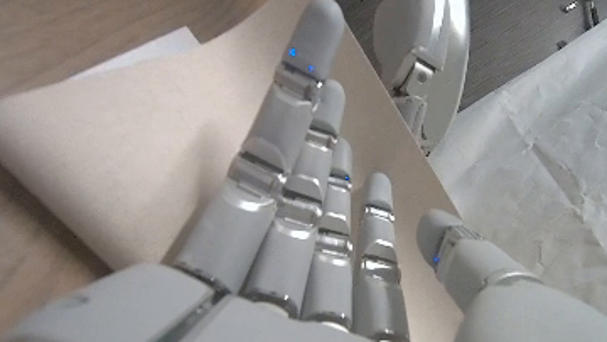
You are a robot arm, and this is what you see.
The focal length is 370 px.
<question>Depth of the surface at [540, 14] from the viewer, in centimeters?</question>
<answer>about 166.6 cm</answer>
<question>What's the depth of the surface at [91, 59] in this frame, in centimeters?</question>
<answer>about 15.9 cm</answer>
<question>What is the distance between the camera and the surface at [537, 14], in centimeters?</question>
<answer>about 166.8 cm</answer>
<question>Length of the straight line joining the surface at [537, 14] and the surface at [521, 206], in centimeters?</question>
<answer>about 141.9 cm</answer>
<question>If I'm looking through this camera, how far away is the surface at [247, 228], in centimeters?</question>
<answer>about 9.9 cm</answer>
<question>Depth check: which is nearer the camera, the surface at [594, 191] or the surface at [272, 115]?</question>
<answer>the surface at [272, 115]</answer>
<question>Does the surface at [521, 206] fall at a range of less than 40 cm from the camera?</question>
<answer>nope</answer>
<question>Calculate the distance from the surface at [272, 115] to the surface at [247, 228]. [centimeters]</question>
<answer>about 3.1 cm</answer>
